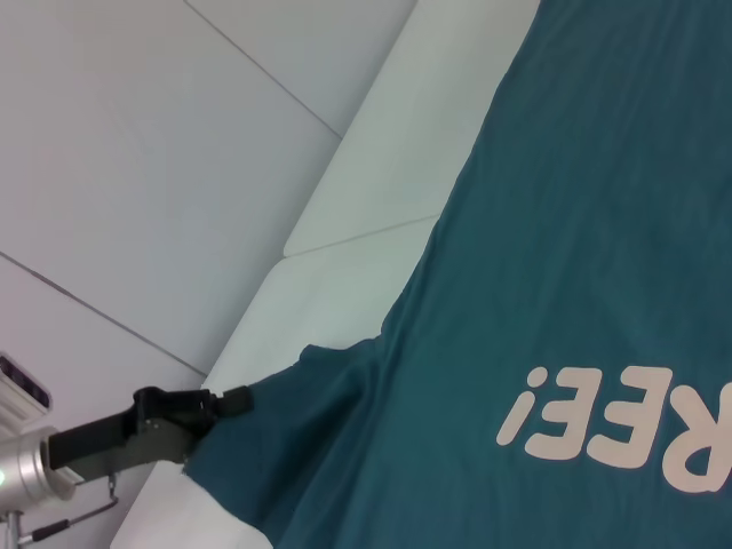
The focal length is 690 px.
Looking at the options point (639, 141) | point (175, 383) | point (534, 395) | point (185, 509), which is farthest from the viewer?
point (175, 383)

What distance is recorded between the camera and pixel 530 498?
359 mm

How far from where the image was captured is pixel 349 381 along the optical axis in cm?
54.0

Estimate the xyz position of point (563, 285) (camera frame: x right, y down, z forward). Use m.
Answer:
(0.119, 0.005, 0.435)

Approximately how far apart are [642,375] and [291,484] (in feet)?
0.94

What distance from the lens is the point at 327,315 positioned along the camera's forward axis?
0.69 meters

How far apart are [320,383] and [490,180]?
0.22 m

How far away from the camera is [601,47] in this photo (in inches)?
22.36

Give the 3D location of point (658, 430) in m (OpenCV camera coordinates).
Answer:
(0.132, 0.071, 0.324)

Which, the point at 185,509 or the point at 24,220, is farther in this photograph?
the point at 24,220

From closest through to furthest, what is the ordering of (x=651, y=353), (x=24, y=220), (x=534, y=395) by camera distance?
(x=651, y=353) → (x=534, y=395) → (x=24, y=220)

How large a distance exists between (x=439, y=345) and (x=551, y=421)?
13.2 centimetres

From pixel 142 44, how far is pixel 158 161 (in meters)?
0.14

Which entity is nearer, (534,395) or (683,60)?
(534,395)

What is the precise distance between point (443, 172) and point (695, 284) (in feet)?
1.13

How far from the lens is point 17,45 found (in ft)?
2.50

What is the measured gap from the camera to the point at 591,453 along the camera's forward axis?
0.35m

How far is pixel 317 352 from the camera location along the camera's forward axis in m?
0.61

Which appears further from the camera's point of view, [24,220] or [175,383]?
[175,383]

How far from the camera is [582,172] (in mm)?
488

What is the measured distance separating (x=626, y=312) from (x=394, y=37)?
795 mm

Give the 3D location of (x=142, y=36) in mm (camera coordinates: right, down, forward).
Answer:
(-277, -290, 840)

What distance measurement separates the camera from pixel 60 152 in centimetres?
79.1
